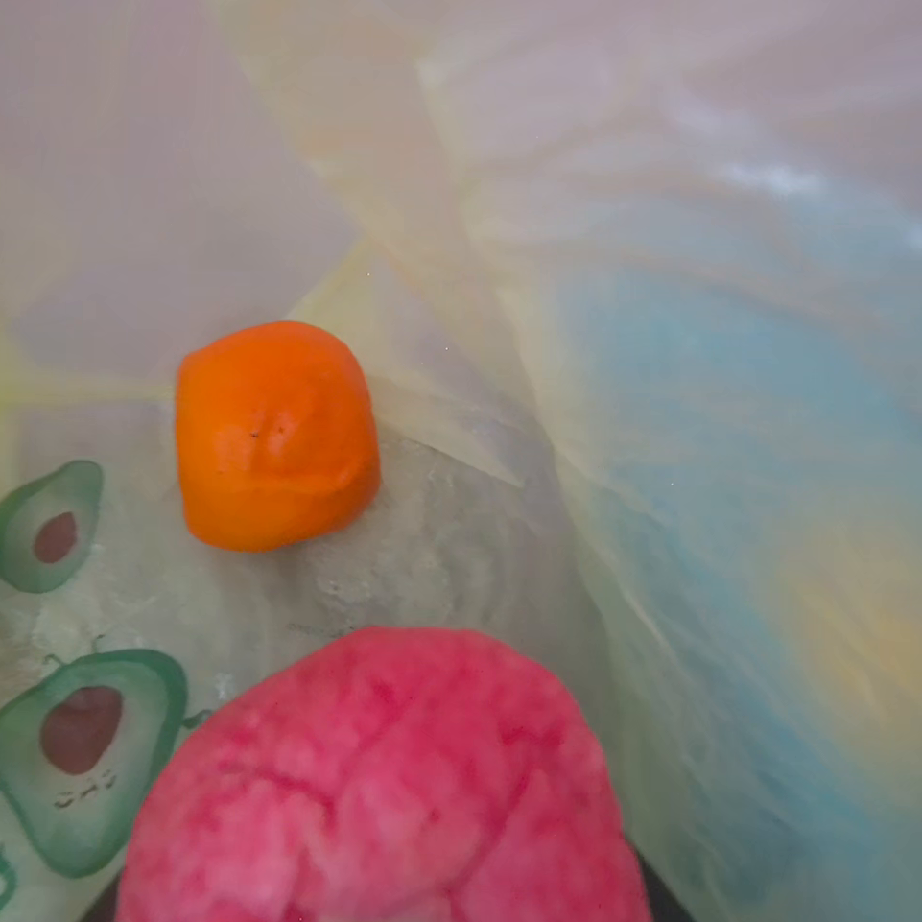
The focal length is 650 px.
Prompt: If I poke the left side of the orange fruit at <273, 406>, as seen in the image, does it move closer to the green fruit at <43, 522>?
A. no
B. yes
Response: A. no

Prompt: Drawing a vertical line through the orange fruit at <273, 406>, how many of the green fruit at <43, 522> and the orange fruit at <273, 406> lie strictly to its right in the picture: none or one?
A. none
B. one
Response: A. none

